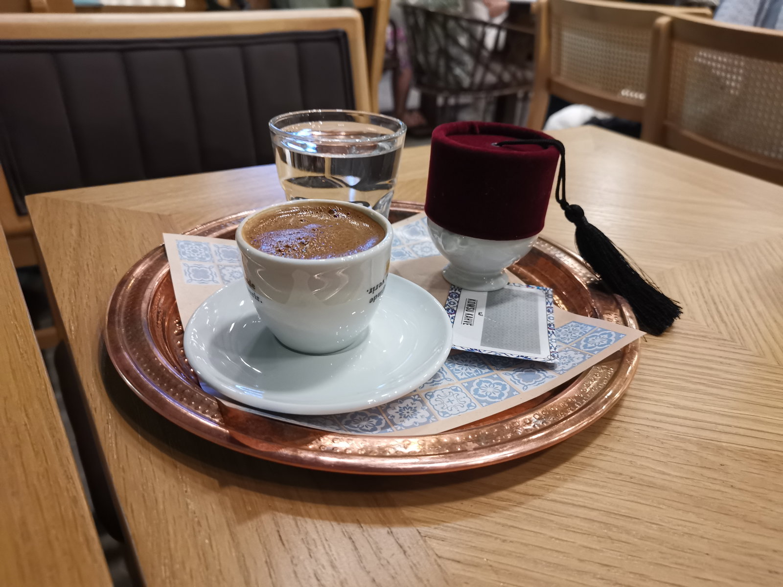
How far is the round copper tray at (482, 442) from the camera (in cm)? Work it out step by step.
Endpoints: (108, 359), (638, 355)
Real span ≈ 29.3 cm
Span in the image = √((638 − 108)² + (359 − 355)²) = 530 px
Focal length ≈ 610 px
Depth = focal length × real span / span in the image = 610 × 29.3 / 530 = 33.7 cm
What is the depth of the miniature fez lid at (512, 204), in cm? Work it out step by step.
Endpoints: (427, 182), (681, 313)
Real span ≈ 16.1 cm
Span in the image = √((681 − 427)² + (313 − 182)²) = 286 px
Depth = focal length × real span / span in the image = 610 × 16.1 / 286 = 34.3 cm
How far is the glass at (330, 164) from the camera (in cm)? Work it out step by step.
Endpoints: (271, 137), (405, 137)
Real span ≈ 8.2 cm
Span in the image = 405 − 271 = 134 px
Depth = focal length × real span / span in the image = 610 × 8.2 / 134 = 37.3 cm
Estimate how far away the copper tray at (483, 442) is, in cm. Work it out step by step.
Endpoints: (110, 362), (638, 352)
Real span ≈ 29.2 cm
Span in the image = √((638 − 110)² + (362 − 352)²) = 528 px
Depth = focal length × real span / span in the image = 610 × 29.2 / 528 = 33.7 cm
